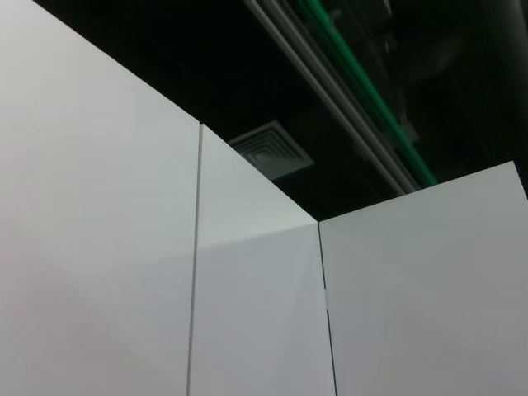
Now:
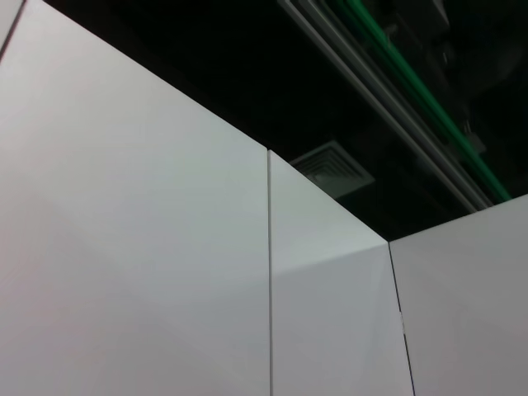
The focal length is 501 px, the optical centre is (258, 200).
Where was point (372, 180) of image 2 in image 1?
[311, 162]
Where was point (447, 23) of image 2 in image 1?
[390, 12]
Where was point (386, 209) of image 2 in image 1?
[323, 191]
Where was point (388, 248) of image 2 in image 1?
[318, 228]
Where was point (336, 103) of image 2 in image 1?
[279, 83]
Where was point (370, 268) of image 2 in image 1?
[299, 247]
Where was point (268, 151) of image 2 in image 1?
[201, 125]
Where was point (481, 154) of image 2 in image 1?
[414, 143]
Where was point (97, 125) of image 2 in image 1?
[12, 84]
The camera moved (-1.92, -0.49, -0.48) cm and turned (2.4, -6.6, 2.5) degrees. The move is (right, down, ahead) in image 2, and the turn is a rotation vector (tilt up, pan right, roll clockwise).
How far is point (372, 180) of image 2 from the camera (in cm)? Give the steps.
Match in image 1: (311, 162)
Lens distortion: small
Corrected for the turn = (311, 162) rotated by (-2.4, 6.6, -2.5) degrees = (369, 179)
Disparity in x = 369 - 372 = -3 px, too small to triangulate
Estimated depth ≈ 380.2 cm
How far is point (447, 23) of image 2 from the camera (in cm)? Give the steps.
Match in image 1: (390, 12)
Lens distortion: small
Corrected for the turn = (390, 12) rotated by (-2.4, 6.6, -2.5) degrees = (443, 22)
Disparity in x = 443 - 447 = -4 px, too small to triangulate
Estimated depth ≈ 292.3 cm
